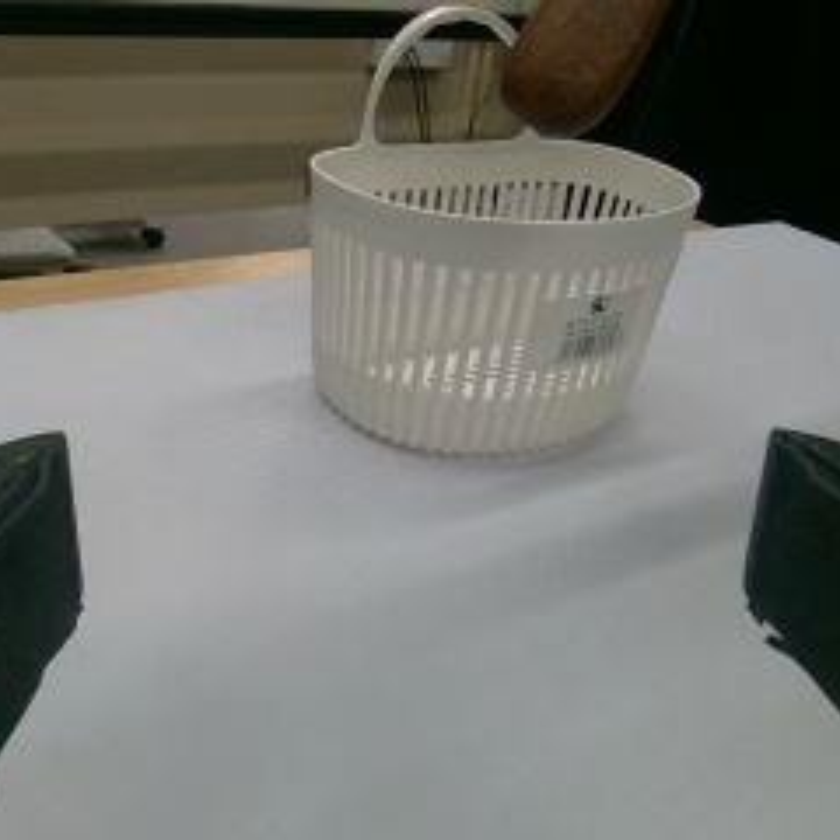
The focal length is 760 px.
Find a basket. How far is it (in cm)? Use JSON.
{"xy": [491, 299], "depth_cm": 26.6}
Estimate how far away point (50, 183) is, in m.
1.359
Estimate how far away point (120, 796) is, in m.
0.181
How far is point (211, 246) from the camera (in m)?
2.085
